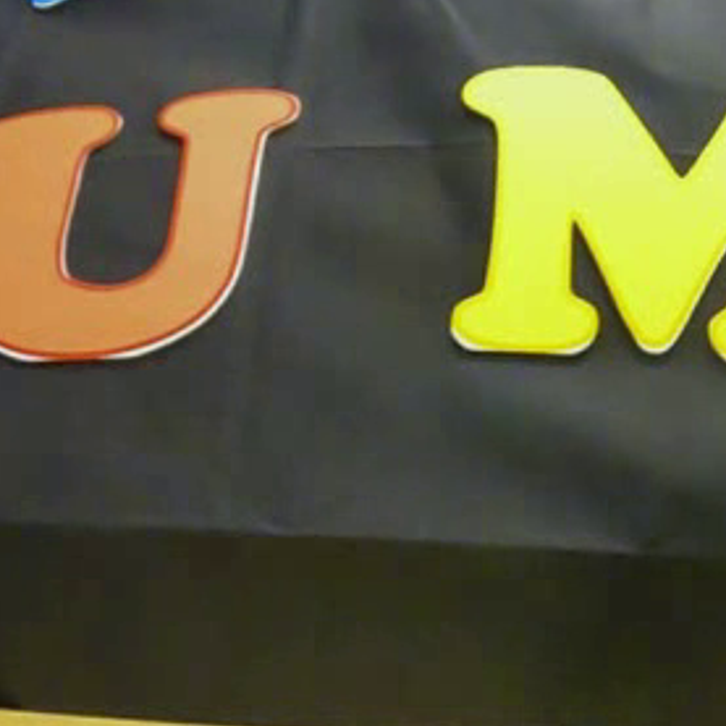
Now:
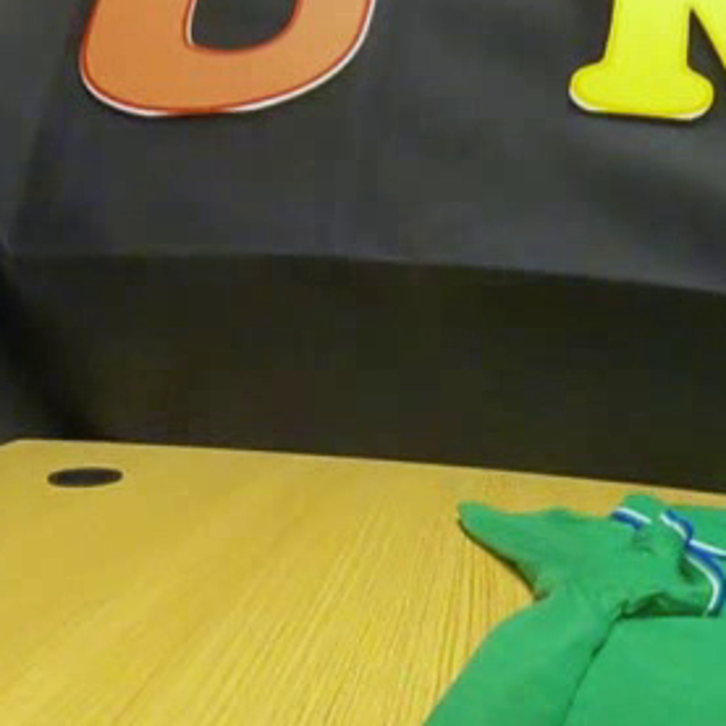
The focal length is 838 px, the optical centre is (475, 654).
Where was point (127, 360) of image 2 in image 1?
[26, 624]
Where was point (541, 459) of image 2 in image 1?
[445, 721]
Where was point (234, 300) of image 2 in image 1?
[124, 570]
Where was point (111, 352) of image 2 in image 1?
[9, 616]
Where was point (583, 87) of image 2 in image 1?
[465, 323]
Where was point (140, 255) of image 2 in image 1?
[29, 519]
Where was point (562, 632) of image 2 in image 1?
out of view
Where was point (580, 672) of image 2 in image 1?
out of view
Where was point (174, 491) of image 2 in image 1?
out of view
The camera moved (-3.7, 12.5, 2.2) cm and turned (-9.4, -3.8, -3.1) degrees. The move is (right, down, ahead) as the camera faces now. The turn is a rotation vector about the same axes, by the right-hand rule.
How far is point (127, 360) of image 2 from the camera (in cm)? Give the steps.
Same point in image 1: (26, 624)
Lens distortion: too large to triangulate
Estimated depth ~ 59.7 cm
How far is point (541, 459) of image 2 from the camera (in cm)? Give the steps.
Same point in image 1: (445, 721)
Lens distortion: too large to triangulate
Estimated depth ~ 61.9 cm
